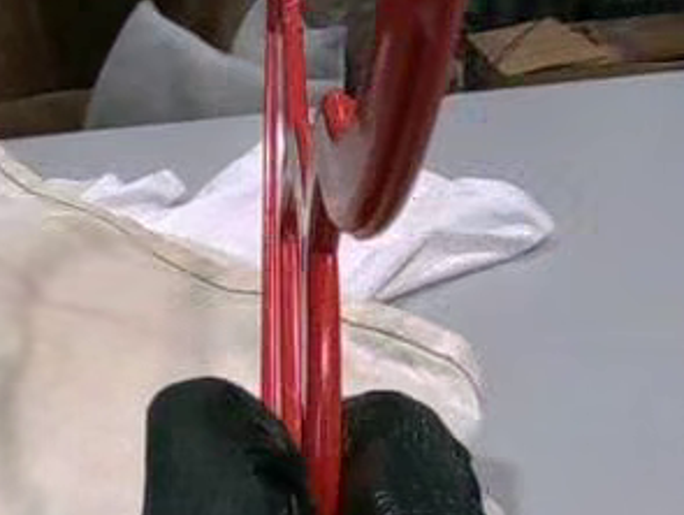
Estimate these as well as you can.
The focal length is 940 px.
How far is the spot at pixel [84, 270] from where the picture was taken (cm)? Approx. 32.1 cm.
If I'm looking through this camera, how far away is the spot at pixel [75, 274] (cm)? Approx. 31.7 cm.
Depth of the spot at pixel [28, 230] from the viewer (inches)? Approx. 12.9 in.
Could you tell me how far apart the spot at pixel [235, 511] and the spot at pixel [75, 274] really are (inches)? Approx. 10.5 in.
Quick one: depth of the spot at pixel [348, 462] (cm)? Approx. 8.1 cm.
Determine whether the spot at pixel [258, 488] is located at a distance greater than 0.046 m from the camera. Yes.
